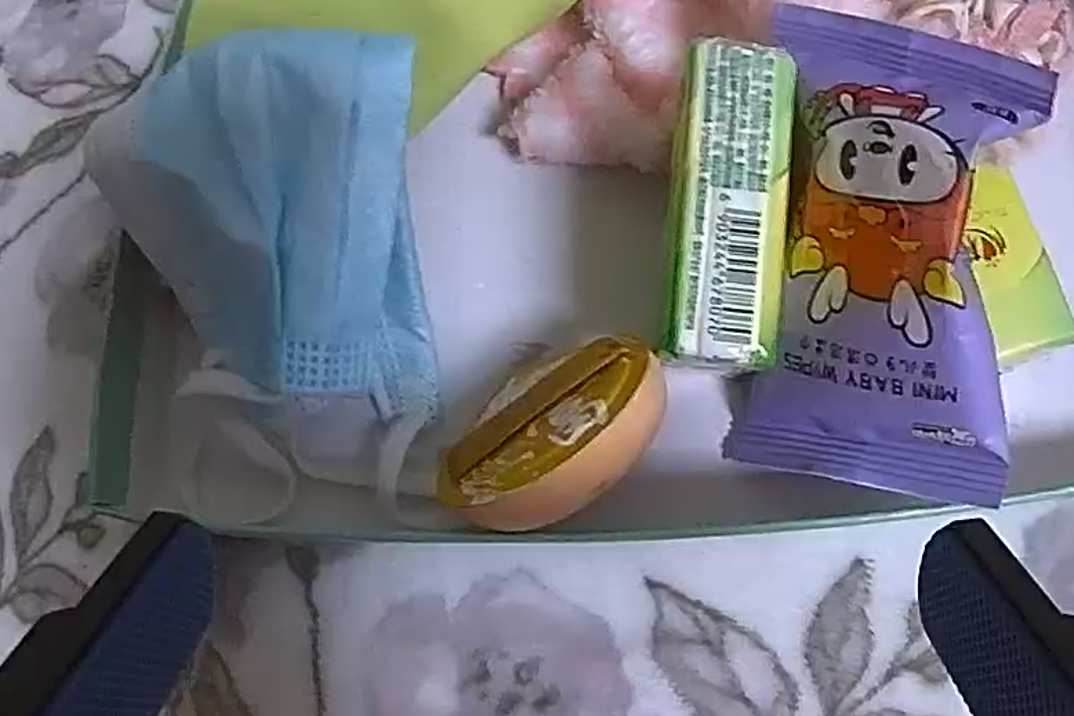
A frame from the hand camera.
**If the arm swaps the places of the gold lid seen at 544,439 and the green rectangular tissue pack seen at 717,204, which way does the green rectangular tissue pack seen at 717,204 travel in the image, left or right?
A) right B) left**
B

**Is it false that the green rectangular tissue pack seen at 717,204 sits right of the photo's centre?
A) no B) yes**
A

